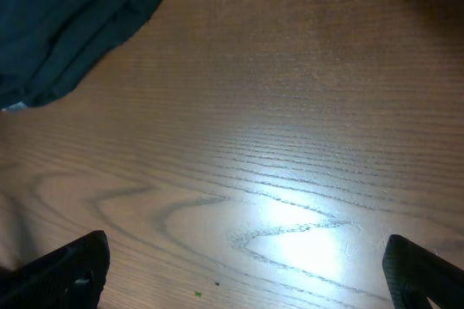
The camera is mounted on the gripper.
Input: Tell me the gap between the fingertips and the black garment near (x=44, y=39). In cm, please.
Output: approx. 32.2 cm
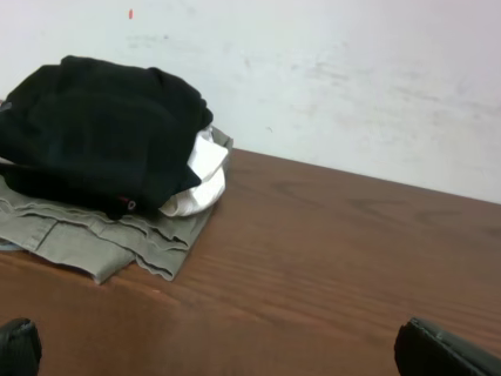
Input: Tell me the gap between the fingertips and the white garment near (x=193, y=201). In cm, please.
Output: approx. 28.4 cm
